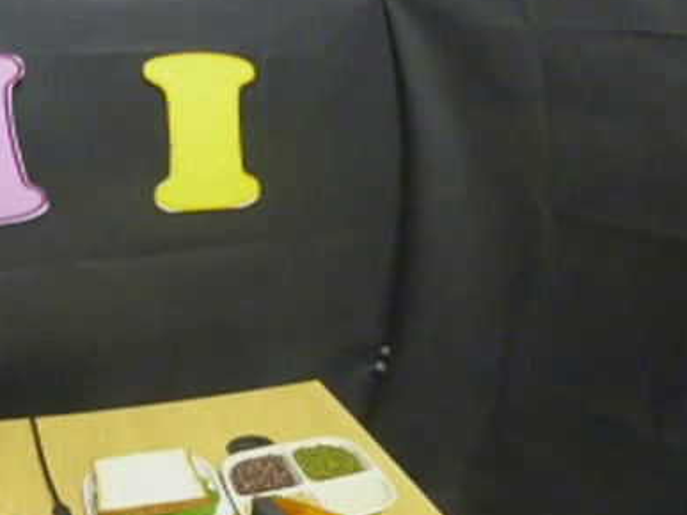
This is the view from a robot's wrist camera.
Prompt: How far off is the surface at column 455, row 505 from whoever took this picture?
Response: approx. 94.8 centimetres

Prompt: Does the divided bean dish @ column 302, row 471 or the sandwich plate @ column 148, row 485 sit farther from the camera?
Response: the divided bean dish

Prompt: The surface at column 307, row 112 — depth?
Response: approx. 77.3 centimetres

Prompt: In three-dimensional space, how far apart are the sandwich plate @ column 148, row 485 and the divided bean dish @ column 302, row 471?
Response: approx. 17.1 centimetres

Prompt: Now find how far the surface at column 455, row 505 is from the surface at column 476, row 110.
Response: approx. 79.6 centimetres

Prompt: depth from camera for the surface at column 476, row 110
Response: approx. 82.5 centimetres

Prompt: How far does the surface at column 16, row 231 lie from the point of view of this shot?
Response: approx. 59.3 centimetres

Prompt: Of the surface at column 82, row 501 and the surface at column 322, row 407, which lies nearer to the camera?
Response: the surface at column 82, row 501

